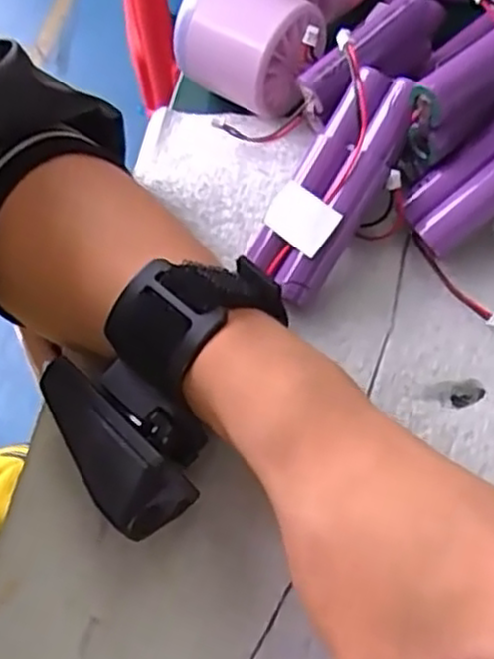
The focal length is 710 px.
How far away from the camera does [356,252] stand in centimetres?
31.3

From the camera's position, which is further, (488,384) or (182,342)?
(488,384)

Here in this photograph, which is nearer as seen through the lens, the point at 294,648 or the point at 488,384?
the point at 294,648

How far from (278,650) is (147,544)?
60 millimetres

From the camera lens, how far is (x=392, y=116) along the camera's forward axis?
0.293 m

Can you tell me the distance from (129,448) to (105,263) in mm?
66

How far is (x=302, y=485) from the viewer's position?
0.620ft

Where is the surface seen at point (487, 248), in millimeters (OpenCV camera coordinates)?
(102, -33, 302)

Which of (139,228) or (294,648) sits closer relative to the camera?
(294,648)

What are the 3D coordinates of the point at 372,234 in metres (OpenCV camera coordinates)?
(0.055, -0.041, 0.314)

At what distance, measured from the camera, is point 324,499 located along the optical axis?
0.185 meters

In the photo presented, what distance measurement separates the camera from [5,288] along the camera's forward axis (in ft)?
0.954

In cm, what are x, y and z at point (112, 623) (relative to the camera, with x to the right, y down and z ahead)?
(-4.6, 10.3, 24.3)

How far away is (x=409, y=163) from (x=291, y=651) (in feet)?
0.673

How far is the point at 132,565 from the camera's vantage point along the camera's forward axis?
0.254 m

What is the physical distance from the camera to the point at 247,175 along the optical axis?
1.126ft

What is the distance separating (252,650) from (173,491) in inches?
2.38

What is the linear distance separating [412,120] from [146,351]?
0.146 meters

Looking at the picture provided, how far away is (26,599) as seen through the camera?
0.253 meters

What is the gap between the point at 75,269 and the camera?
261mm

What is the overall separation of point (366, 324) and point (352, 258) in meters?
0.034
